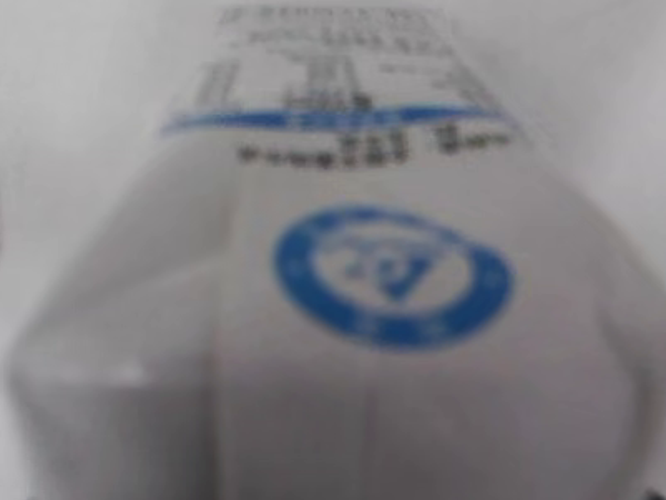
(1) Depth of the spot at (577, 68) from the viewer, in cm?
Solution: 13.5 cm.
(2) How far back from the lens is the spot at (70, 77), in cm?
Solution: 13.3 cm.
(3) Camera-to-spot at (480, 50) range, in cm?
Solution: 13.4 cm.
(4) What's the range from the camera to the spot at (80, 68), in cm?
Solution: 13.2 cm.
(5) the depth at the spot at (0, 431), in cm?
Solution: 16.4 cm.
